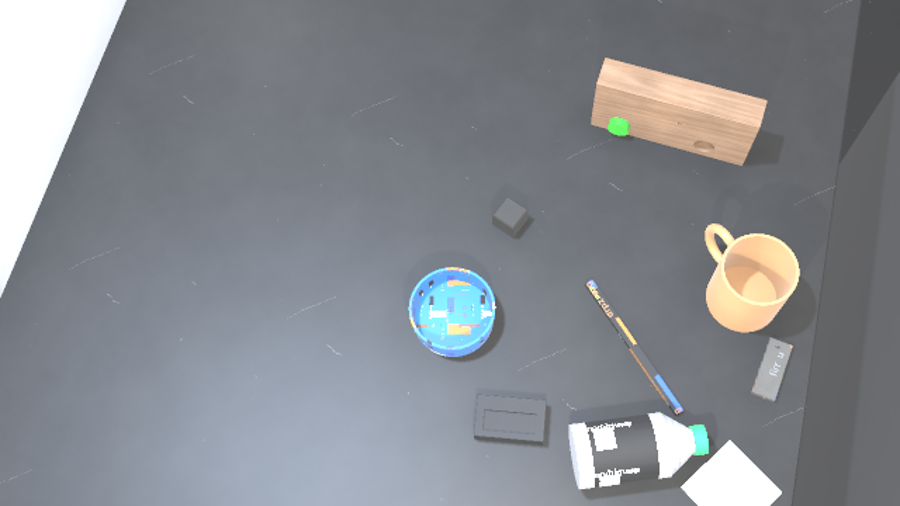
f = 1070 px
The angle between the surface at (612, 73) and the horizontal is 0 degrees.
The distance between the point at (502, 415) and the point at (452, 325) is 11.6 centimetres.
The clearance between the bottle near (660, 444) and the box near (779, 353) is 7.6 centimetres.
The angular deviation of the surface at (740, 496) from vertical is 90 degrees.
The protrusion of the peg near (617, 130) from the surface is 0.9 centimetres.
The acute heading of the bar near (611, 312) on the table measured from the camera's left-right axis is 59 degrees.
